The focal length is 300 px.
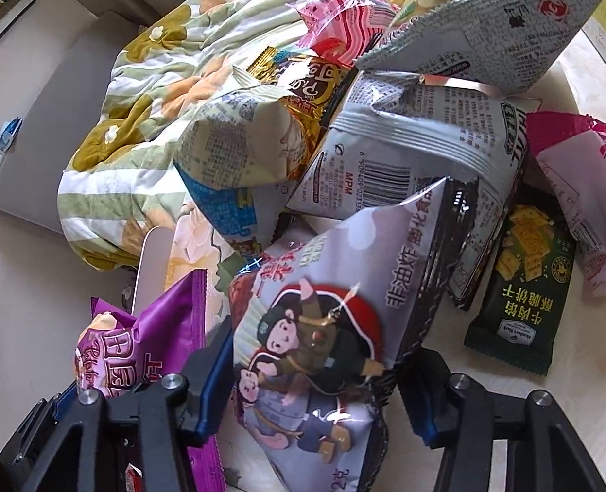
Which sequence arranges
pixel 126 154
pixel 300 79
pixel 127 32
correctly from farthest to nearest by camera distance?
pixel 127 32
pixel 126 154
pixel 300 79

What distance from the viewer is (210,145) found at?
0.418 feet

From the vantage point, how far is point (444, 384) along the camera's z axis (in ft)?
0.243

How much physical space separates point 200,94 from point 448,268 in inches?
31.74

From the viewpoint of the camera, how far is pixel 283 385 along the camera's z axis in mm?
76

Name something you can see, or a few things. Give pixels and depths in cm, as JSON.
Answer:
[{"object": "grey cartoon snack bag", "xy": [327, 333], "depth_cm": 7.2}]

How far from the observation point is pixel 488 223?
0.109 metres

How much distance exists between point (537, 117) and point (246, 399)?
0.159 metres

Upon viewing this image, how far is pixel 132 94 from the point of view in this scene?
2.430 ft

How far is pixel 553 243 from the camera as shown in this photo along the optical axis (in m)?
0.114

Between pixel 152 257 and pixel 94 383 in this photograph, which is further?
pixel 152 257

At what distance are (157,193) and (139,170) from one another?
0.378 feet

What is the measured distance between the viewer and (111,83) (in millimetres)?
727

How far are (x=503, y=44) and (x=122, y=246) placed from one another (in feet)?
2.781

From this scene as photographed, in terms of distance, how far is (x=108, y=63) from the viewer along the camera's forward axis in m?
0.887

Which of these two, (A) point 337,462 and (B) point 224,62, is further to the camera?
(B) point 224,62

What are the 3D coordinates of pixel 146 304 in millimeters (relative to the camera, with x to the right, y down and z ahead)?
(-135, 50, 227)

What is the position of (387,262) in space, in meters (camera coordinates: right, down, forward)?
(0.020, 0.004, 0.068)
